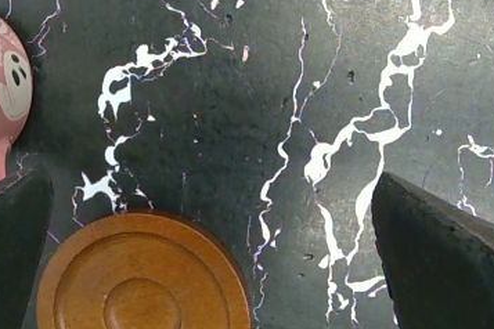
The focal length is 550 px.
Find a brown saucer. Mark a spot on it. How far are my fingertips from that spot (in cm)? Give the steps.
Where the fingertips would meet: pixel (208, 183), depth ≈ 14.9 cm
Brown saucer: pixel (144, 311), depth ≈ 27.4 cm
Ahead = object depth − fingertip depth = 27.4 − 14.9 = 12.5 cm
Right of the fingertips ≈ -3.4 cm
Down from the fingertips ≈ 8.1 cm
Total distance = √(ahead² + right² + down²) = √(12.5² + (-3.4)² + 8.1²) = 15.3 cm
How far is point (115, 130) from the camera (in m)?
0.273
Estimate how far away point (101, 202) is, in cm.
27.8
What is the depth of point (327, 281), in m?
0.267
